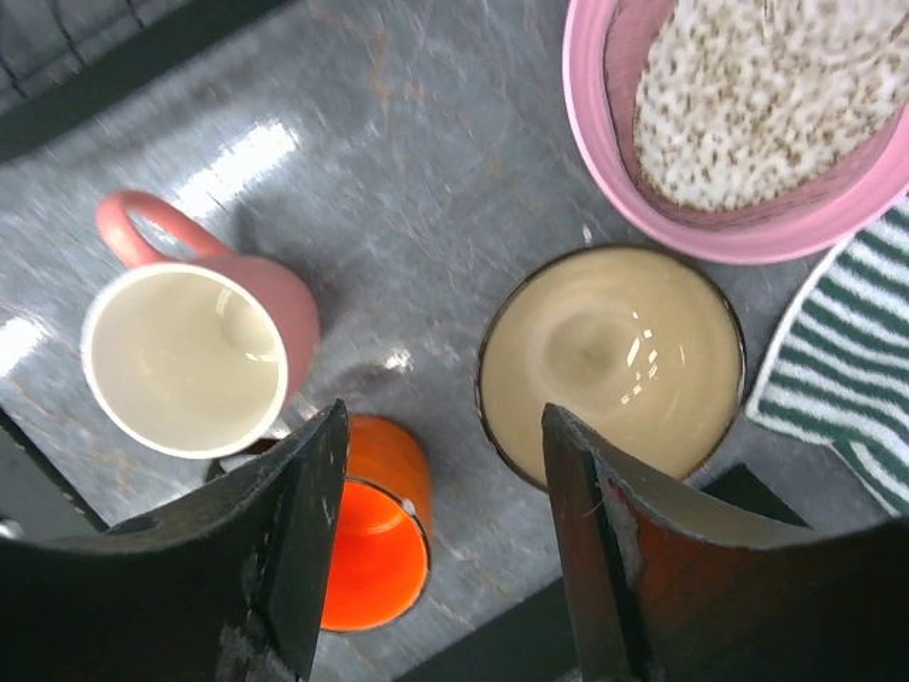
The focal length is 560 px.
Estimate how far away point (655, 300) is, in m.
0.28
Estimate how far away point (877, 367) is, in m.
0.31
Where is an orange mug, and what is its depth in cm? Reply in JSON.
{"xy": [372, 551], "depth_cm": 32.7}
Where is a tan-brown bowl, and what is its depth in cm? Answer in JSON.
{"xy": [612, 363], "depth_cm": 31.6}
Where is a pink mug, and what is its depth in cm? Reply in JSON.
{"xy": [185, 355], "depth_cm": 27.8}
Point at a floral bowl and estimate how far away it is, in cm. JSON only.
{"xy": [752, 93], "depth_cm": 27.1}
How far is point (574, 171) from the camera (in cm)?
30.2
